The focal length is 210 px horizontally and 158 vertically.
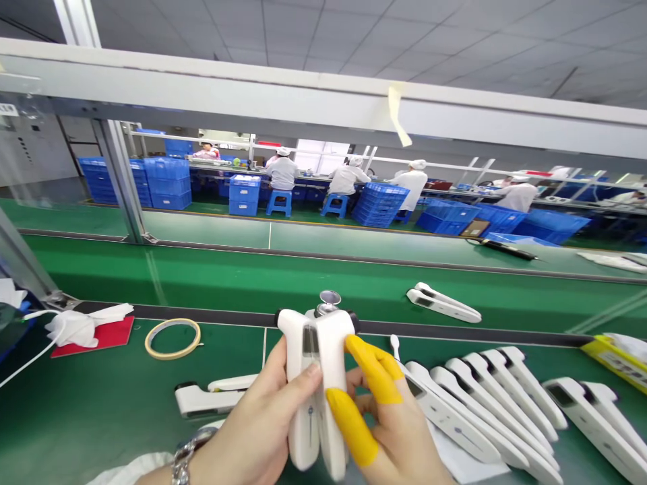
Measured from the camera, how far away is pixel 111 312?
0.32 metres

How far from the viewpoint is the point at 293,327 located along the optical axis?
215 mm

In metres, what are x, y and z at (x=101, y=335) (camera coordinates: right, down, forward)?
(-0.384, 0.218, 0.284)

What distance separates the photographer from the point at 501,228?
4.45m

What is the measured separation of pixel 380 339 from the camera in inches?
18.37

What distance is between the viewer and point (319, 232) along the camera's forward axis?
116.7 centimetres

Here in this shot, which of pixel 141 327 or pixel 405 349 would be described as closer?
pixel 141 327

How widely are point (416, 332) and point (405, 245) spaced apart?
85.1cm

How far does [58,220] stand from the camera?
24.27 inches

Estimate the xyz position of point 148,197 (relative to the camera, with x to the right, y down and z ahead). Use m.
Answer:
(-2.559, -0.899, 2.603)

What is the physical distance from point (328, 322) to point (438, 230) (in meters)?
3.96

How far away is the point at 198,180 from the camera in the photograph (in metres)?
3.98

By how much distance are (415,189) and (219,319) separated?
3619 mm

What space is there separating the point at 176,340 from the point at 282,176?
3.11 metres

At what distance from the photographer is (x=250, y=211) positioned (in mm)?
3032

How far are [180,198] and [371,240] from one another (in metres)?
2.92

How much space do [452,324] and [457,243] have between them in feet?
2.74

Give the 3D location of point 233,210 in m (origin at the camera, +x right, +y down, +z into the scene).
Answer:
(-1.358, -0.659, 2.988)

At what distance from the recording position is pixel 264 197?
3720mm
